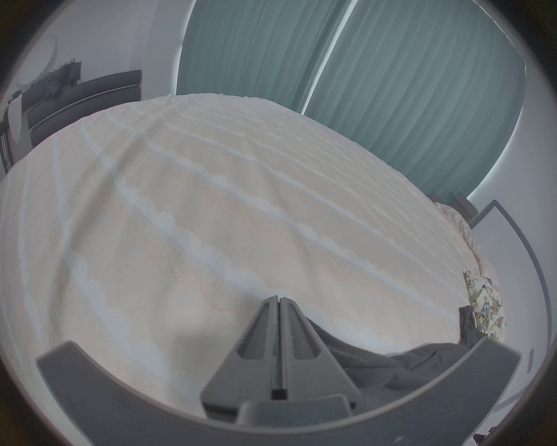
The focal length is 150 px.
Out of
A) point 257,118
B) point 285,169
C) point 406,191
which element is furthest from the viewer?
point 406,191

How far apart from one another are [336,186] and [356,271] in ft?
0.531

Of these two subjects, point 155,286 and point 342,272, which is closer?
point 155,286

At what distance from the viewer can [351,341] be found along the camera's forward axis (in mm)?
93

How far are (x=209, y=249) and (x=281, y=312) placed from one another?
2.71 inches

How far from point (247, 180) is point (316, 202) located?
0.093m

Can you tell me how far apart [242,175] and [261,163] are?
4.8cm

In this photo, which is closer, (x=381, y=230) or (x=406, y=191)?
(x=381, y=230)

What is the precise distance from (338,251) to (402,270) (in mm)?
118

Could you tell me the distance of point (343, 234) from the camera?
17.2 cm

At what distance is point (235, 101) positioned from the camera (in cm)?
52.8

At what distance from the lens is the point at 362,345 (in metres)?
0.092

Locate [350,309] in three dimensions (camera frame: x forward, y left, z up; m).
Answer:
(0.112, -0.063, -0.074)

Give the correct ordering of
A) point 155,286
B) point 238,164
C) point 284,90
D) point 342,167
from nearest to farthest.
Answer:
1. point 155,286
2. point 238,164
3. point 342,167
4. point 284,90

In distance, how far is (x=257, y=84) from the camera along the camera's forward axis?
101.6cm

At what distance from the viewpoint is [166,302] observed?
74 millimetres

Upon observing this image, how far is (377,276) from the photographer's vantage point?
14.7 cm

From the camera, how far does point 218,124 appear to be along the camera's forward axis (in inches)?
11.07

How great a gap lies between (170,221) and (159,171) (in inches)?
3.06

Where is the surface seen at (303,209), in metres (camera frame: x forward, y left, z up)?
(0.177, -0.031, 0.016)

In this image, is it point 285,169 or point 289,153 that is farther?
point 289,153

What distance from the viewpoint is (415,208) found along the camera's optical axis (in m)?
0.410

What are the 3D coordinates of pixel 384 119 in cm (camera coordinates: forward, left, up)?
(86.9, -82.9, 80.8)
